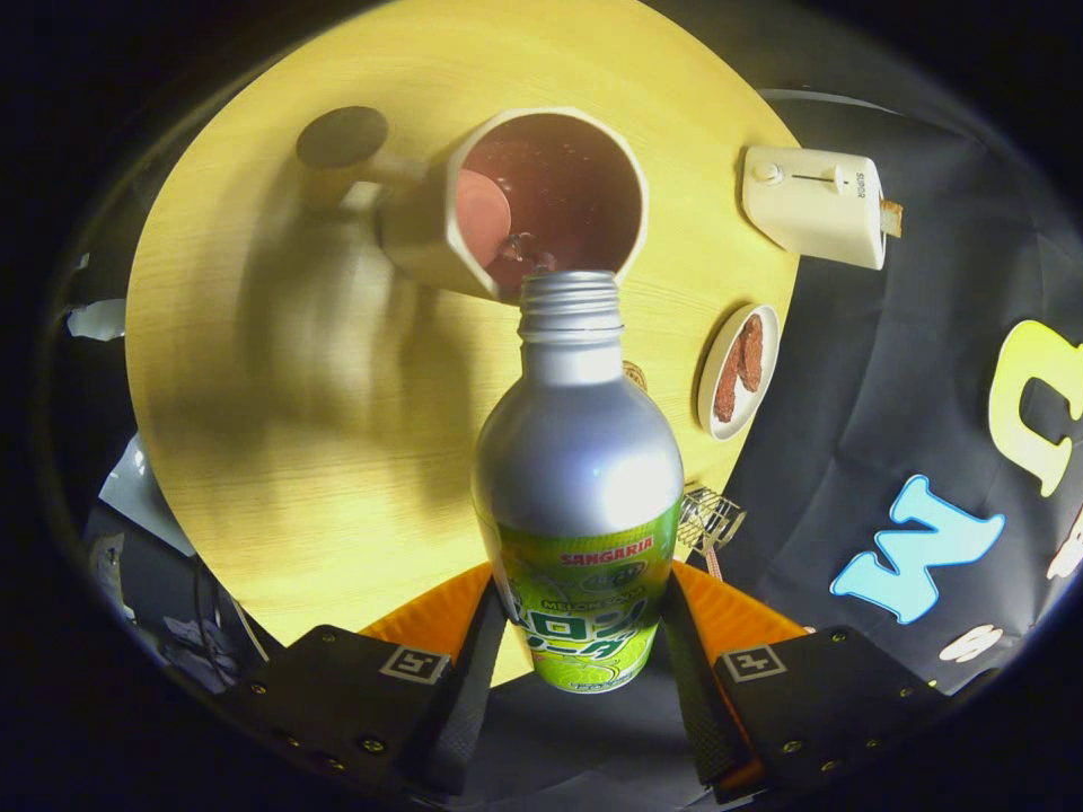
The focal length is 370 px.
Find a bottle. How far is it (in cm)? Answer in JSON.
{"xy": [578, 483], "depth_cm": 8.3}
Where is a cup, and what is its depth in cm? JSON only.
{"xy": [522, 206], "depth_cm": 16.8}
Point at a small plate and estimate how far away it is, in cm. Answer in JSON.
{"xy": [748, 398], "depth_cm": 52.7}
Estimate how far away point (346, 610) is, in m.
0.22
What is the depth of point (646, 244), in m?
0.28
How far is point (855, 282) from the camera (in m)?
0.52
